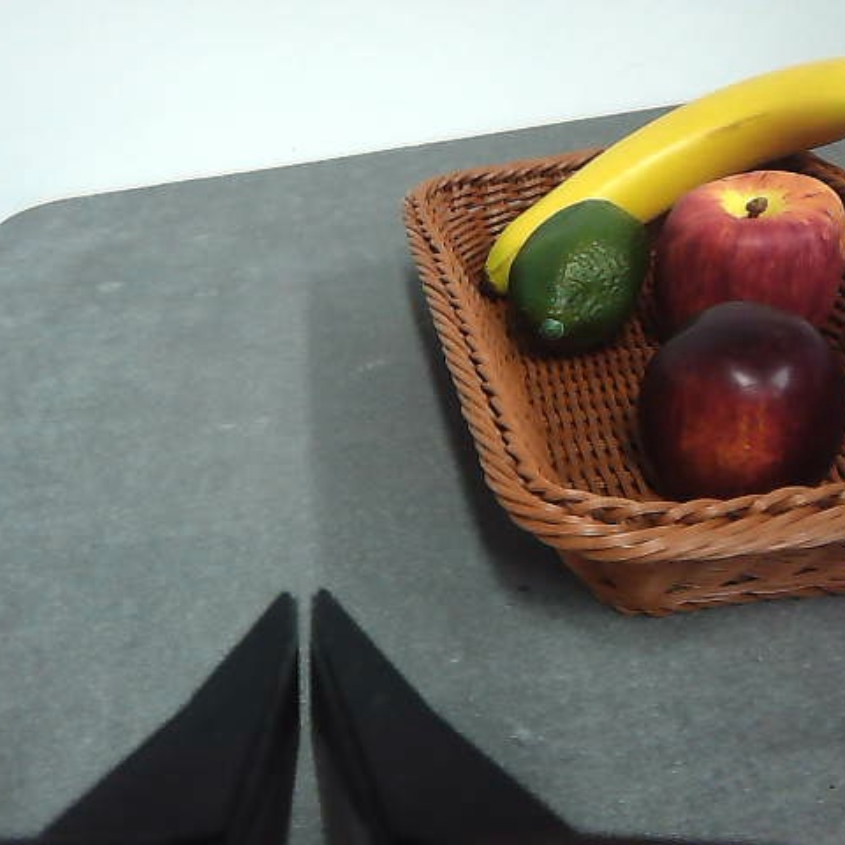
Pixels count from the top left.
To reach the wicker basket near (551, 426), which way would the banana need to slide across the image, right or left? left
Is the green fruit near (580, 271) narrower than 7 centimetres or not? Yes
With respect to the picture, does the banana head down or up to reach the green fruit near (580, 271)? down
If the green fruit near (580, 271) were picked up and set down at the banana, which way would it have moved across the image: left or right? right
